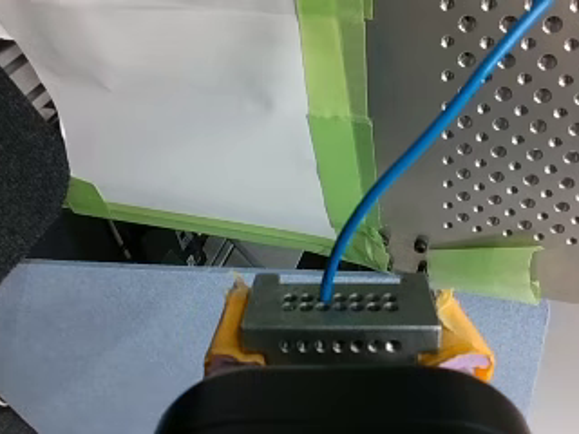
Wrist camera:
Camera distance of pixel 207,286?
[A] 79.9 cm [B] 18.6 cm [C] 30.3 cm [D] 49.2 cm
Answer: [D]
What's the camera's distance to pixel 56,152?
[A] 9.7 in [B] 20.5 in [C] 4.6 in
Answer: [B]
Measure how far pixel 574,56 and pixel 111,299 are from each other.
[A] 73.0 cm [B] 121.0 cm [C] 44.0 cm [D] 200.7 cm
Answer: [C]
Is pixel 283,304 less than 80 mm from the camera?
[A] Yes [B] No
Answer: [B]
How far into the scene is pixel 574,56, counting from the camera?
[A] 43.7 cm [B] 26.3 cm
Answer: [B]
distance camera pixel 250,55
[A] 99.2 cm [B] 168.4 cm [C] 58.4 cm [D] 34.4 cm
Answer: [D]
